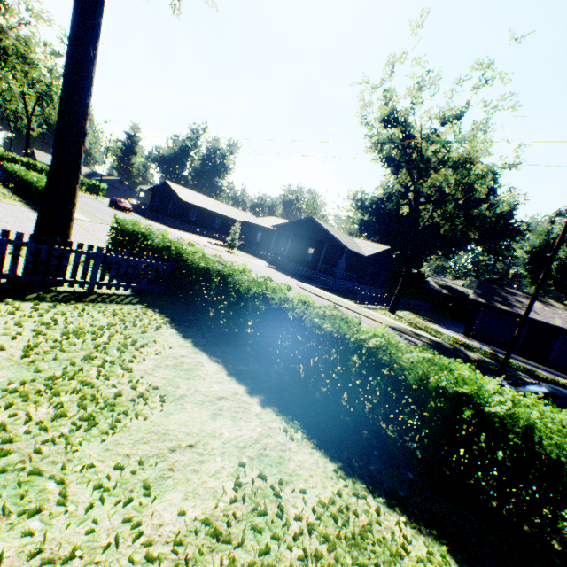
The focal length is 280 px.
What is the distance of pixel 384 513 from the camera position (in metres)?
3.66

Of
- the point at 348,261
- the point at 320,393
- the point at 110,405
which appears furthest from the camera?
the point at 348,261

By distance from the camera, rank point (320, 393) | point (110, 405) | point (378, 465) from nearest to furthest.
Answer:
point (110, 405) → point (378, 465) → point (320, 393)

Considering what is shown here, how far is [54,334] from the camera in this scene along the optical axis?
5.17 meters

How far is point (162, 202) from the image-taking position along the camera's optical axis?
158 ft

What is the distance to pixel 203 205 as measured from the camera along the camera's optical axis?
47344 mm

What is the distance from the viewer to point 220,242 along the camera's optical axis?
149 feet

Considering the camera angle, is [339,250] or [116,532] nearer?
[116,532]

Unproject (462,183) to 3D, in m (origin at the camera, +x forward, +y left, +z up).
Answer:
(20.58, -12.96, 7.23)

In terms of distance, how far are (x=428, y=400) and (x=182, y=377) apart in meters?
4.23

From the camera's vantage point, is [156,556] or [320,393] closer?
[156,556]

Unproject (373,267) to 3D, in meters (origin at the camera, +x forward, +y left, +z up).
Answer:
(36.28, -11.51, 1.98)

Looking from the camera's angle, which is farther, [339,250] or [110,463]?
[339,250]

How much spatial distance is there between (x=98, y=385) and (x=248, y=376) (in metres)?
2.75

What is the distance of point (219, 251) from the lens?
99.8 ft

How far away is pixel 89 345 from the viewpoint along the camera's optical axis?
5121 millimetres

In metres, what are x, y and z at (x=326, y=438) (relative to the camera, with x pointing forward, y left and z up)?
(4.71, -0.71, -2.57)

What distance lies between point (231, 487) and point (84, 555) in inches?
57.5

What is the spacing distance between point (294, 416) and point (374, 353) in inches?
73.0

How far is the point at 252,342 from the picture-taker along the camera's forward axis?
7.59 meters

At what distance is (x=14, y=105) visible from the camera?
71.0 meters

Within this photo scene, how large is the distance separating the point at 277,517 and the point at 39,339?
190 inches

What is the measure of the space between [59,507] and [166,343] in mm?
3828
